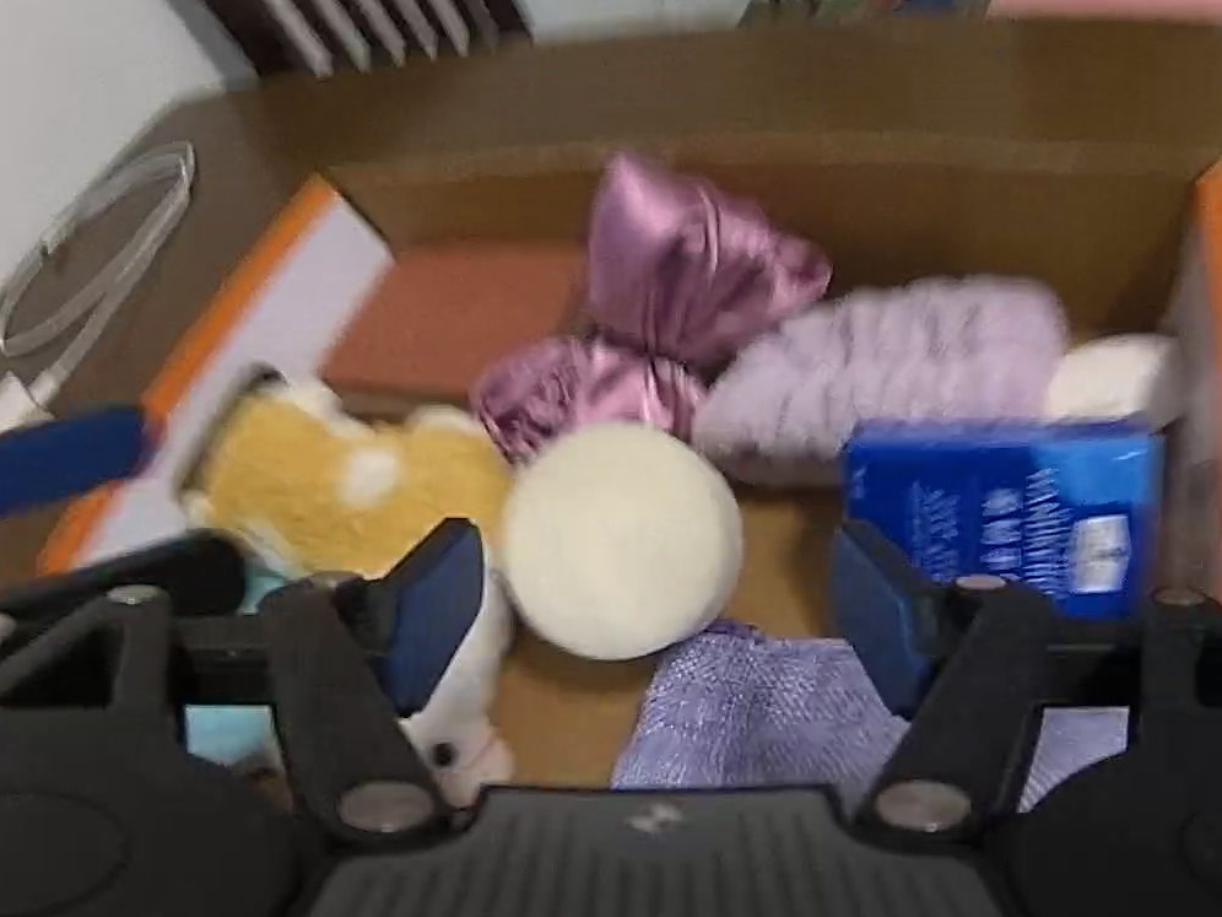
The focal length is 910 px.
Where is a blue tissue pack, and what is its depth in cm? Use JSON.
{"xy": [1055, 510], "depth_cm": 18.1}
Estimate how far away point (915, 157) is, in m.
0.251
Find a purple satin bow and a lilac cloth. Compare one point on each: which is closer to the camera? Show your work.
Purple satin bow: pixel (693, 271), depth ~ 25.2 cm
Lilac cloth: pixel (933, 349), depth ~ 22.8 cm
Compare the depths: 22.8 < 25.2
Closer to the camera: lilac cloth
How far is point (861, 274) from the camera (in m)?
0.282
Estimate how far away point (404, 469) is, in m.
0.222
